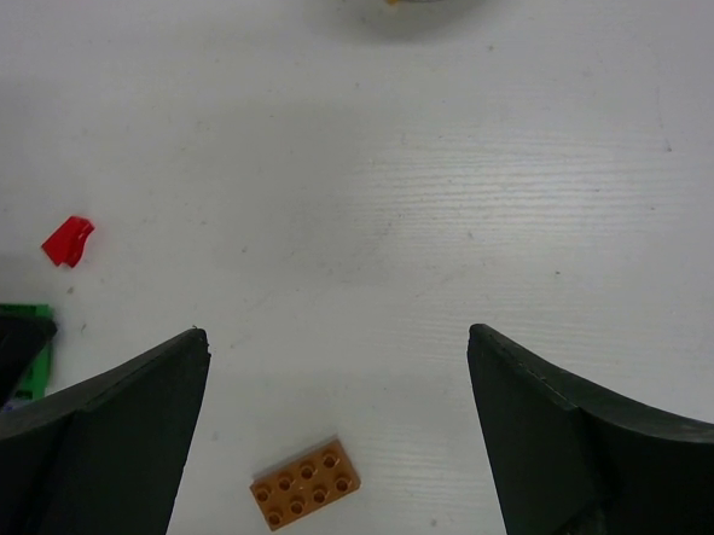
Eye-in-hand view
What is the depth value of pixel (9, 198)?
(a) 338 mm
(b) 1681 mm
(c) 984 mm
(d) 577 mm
a

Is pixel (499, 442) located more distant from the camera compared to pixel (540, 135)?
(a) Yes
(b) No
b

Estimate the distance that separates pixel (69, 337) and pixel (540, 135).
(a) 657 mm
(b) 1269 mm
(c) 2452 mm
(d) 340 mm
d

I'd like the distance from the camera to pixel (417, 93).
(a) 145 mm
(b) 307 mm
b

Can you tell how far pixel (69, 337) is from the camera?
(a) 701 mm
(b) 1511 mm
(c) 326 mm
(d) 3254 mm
c

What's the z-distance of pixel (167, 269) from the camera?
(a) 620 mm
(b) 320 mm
b

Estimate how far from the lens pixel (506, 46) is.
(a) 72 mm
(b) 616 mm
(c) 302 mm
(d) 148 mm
c

